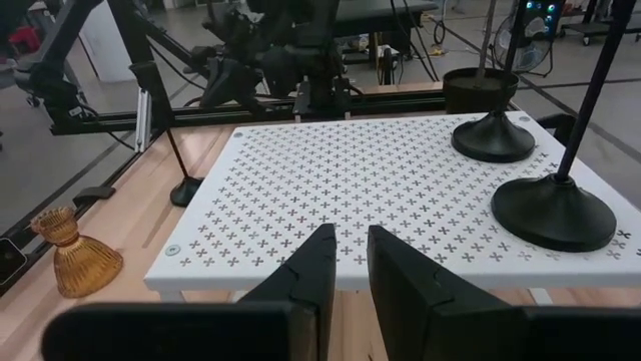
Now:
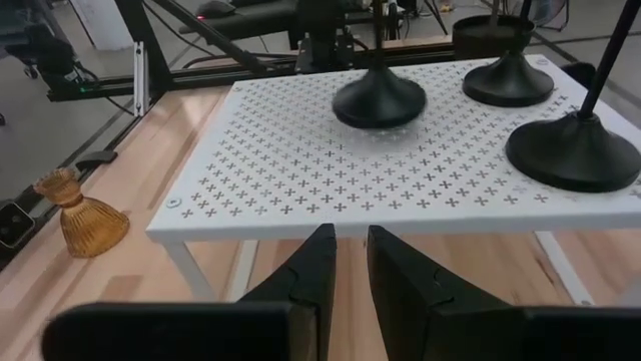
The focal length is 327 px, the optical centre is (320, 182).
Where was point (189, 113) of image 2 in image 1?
[189, 151]
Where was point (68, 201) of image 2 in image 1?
[64, 239]
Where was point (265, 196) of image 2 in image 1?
[262, 246]
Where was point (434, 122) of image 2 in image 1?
[424, 176]
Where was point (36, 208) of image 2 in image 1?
[29, 244]
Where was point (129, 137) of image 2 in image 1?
[128, 173]
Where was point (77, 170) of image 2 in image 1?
[74, 207]
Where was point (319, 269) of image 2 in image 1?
on the gripper
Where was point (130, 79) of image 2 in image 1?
[132, 116]
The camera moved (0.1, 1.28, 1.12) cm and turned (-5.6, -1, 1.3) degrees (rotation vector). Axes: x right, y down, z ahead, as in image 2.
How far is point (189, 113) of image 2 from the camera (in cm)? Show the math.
In image 1: (189, 151)
Lens distortion: small
Corrected for the turn = (189, 151) rotated by (5.6, 1, -1.3) degrees = (193, 122)
Disparity in y = 122 − 113 = 9 px, too small to triangulate
Depth by eye ≈ 61.1 cm
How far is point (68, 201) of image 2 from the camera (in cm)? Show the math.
In image 1: (64, 239)
Lens distortion: small
Corrected for the turn = (64, 239) rotated by (5.6, 1, -1.3) degrees = (77, 212)
Disparity in y = 212 − 201 = 11 px
Pixels from centre = 212 − 182 = 30 px
Depth = (focal length × move down − pixels from centre × move ahead) / disparity = (327 × 1.28 − 30 × 1.12) / 11 = (418.56 − 33.6) / 11 = 384.96 / 11 = 35.0 cm
